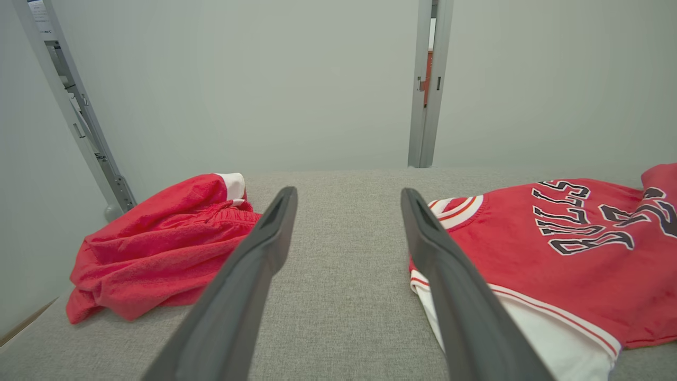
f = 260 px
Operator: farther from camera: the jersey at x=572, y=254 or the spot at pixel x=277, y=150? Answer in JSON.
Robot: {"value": "spot at pixel x=277, y=150"}
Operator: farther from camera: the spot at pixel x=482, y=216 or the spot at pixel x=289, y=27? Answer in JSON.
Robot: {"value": "spot at pixel x=289, y=27"}
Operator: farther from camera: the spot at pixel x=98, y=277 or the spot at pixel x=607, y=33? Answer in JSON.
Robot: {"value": "spot at pixel x=607, y=33"}
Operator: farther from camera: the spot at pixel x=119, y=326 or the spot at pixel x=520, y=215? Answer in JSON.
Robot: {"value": "spot at pixel x=520, y=215"}
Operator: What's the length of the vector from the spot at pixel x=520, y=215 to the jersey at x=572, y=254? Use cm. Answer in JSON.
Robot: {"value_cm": 6.0}
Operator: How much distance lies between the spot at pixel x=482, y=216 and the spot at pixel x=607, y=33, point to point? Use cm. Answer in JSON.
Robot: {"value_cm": 73.4}
